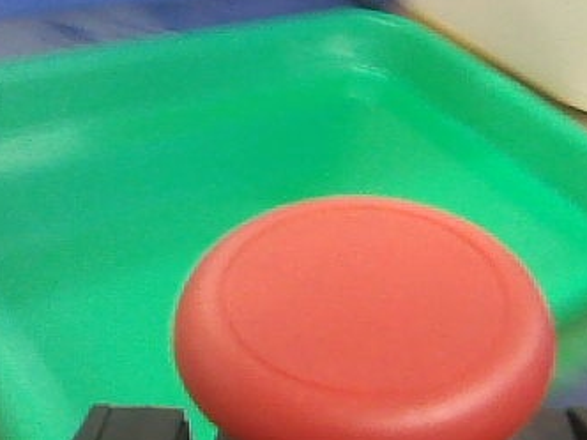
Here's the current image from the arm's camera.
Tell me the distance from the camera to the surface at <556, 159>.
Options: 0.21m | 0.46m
0.46m
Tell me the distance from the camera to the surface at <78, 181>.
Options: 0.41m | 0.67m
0.41m
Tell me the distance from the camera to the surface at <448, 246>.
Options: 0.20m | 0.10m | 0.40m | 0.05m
0.10m
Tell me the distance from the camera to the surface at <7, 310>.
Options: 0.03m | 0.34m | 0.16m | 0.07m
0.34m
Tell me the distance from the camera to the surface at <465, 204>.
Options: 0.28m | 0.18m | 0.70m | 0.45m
0.45m
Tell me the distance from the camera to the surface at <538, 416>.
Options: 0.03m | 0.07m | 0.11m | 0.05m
0.11m
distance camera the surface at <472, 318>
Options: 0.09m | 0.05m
0.09m
